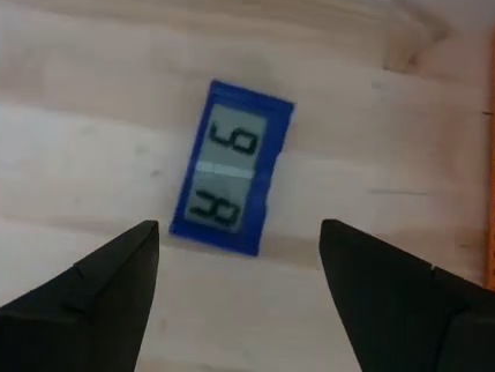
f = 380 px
### Per the end effector's camera, does it need to go up or down to point at the grey digit display at 237,127?
Nudge it up.

### How far ahead, along the approach direction, is the grey digit display at 237,127 from the gripper fingers?
1.7 in or so.

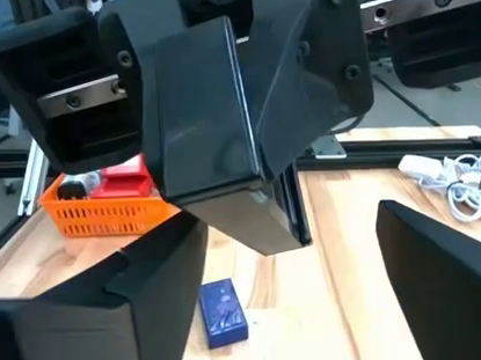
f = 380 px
### How far ahead, along the approach direction, is the orange tray at 101,217 from the gripper fingers?
11.9 in or so.

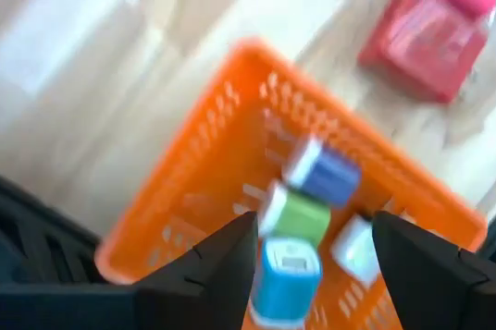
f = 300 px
### How far ahead, along the approach direction, is the orange tray at 262,107 from the gripper fingers?
3.0 in or so.

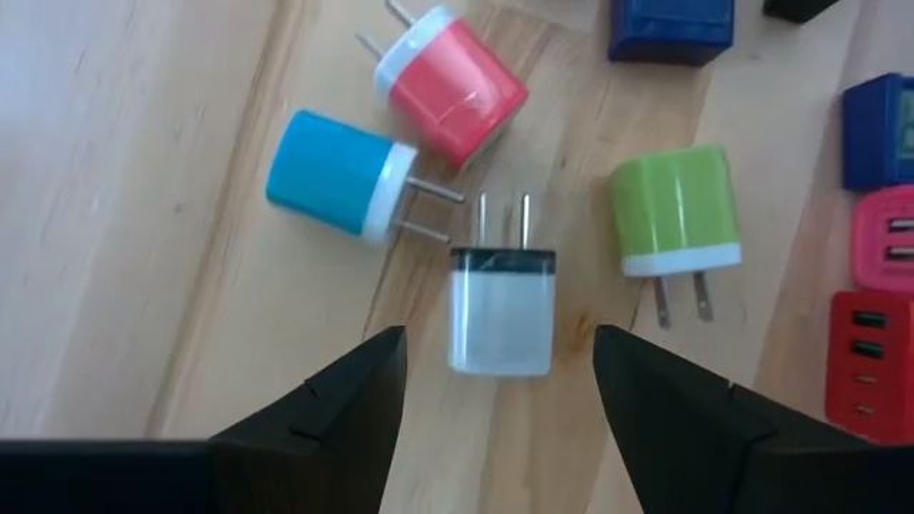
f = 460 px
### How far ahead, along the approach direction, is the blue charger at 877,102 from the gripper fingers?
2.2 in or so.

